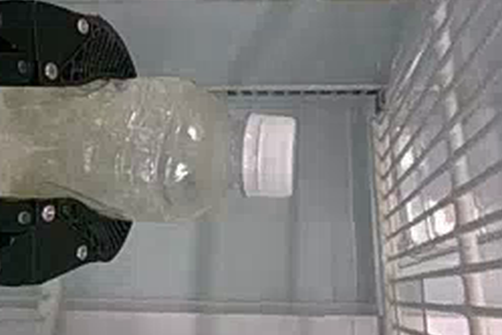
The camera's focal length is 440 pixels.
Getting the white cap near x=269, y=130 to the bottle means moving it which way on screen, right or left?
Left.
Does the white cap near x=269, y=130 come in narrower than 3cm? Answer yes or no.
Yes.
